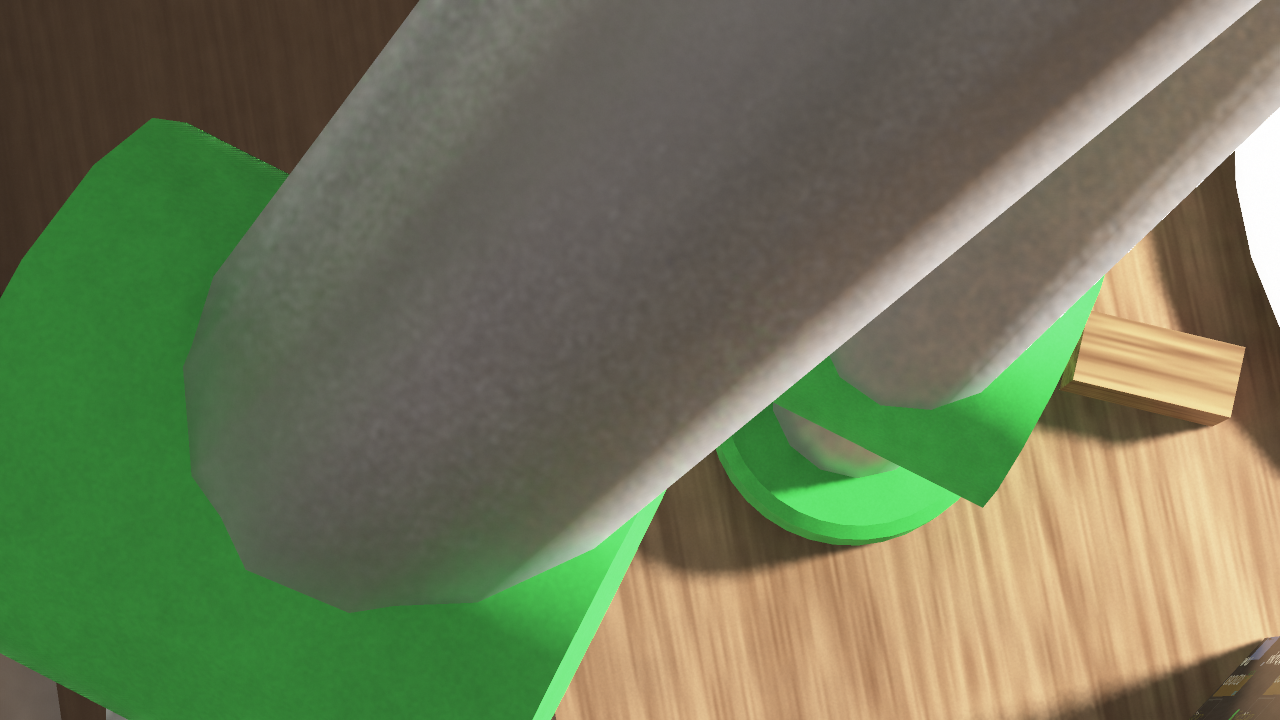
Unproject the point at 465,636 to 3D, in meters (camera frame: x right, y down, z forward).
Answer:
(-0.019, 0.030, 0.278)

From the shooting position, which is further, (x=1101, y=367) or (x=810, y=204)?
(x=1101, y=367)

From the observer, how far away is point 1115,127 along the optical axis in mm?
328

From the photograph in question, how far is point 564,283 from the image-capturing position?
0.739 ft

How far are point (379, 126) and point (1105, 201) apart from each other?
15.8 cm

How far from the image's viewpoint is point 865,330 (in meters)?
0.54

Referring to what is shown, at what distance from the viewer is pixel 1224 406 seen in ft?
2.59

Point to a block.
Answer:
[1154, 369]

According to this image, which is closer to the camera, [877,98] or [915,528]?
[877,98]

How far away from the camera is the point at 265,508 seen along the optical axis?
27.3 cm

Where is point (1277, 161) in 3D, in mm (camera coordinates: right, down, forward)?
(202, -63, 808)

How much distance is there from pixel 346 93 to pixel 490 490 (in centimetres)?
129.0

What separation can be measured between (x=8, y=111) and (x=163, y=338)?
1.29 meters

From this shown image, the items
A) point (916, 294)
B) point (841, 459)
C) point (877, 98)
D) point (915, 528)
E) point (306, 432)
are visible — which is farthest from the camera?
point (915, 528)

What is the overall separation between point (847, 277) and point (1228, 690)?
0.60 m

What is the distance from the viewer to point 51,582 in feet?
0.94

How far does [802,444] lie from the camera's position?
0.76 m

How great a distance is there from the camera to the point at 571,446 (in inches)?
9.67
